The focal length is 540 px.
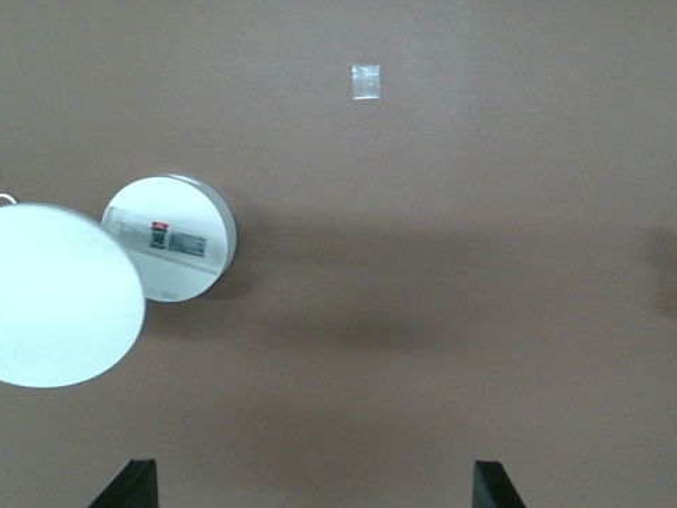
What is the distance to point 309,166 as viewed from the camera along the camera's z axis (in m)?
0.511

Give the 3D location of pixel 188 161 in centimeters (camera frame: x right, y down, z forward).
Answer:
(-14.1, -8.8, 51.4)

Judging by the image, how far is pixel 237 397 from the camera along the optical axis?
568 millimetres

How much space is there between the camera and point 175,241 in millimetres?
505

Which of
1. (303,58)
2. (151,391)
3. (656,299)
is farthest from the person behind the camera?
(151,391)

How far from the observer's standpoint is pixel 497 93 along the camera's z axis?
1.607 feet

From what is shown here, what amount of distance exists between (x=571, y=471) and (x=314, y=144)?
1.461ft

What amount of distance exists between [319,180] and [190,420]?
0.962 feet

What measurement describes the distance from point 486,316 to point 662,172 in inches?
8.43

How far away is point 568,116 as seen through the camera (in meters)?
0.492

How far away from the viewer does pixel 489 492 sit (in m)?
0.128

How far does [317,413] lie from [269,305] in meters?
0.130

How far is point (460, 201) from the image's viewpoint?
514 millimetres

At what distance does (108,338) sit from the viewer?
1.094 ft

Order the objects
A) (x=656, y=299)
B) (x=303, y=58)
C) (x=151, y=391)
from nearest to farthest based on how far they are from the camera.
(x=303, y=58) → (x=656, y=299) → (x=151, y=391)

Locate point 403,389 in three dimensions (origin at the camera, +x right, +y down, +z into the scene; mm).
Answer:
(69, 143, 559)

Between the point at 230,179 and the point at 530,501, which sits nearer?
the point at 230,179

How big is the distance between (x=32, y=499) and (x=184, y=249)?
1.196 ft

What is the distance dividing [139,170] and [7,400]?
0.979 feet

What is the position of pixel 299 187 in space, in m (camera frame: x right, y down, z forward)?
(-0.037, -0.063, 0.516)

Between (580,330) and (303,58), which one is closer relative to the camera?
(303,58)

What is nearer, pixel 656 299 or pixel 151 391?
pixel 656 299

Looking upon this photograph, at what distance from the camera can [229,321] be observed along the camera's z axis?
1.799ft
